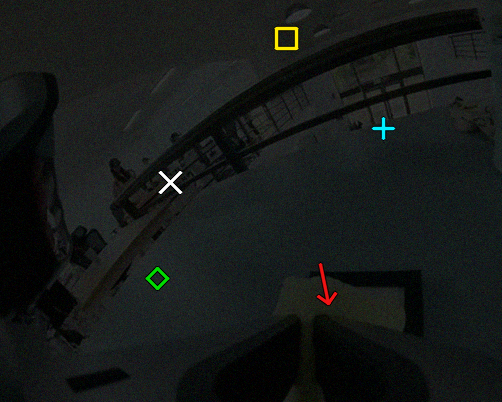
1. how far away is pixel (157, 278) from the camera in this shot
about 44.7 centimeters
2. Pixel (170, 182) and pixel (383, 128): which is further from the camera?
pixel (170, 182)
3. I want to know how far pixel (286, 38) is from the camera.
about 527.4 centimeters
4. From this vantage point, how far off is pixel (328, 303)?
about 9.7 centimeters
